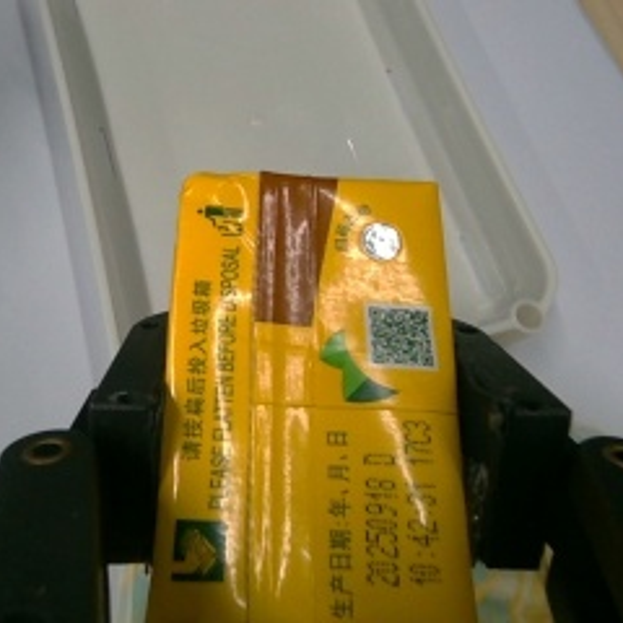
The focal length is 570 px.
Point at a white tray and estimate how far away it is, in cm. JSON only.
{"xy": [305, 86], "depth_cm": 34.2}
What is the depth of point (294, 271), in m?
0.083
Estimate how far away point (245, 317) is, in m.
0.081
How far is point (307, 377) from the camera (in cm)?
7.8
